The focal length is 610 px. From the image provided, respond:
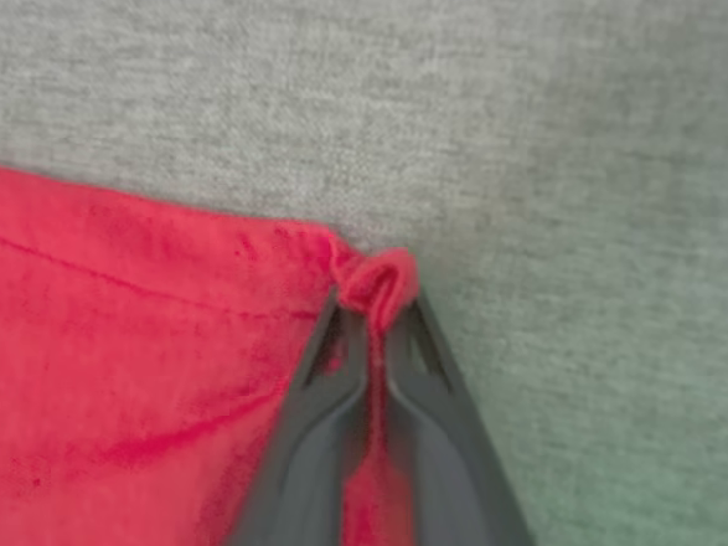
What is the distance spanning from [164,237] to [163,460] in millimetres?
36

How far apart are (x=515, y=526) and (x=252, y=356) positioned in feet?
0.159

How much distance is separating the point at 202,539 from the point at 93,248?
0.163 ft

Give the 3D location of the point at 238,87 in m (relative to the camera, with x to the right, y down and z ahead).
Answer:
(-0.020, -0.030, 0.097)

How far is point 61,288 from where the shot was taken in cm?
10.0

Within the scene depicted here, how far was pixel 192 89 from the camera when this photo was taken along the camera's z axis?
0.321ft

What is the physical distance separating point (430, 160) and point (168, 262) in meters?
0.044

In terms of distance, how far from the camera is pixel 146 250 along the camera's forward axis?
96 millimetres

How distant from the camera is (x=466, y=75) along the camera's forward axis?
0.092 m

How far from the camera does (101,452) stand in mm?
100

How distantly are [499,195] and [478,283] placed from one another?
0.045 feet

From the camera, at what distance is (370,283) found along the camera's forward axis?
0.089 metres

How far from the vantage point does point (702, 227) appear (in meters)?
0.088

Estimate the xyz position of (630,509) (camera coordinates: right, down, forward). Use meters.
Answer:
(0.041, 0.036, 0.092)

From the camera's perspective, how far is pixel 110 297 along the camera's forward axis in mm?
98

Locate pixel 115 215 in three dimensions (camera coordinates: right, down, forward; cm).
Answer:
(-4.0, -1.0, 9.7)

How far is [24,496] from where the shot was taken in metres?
0.102

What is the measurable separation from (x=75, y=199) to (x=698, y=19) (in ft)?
0.332
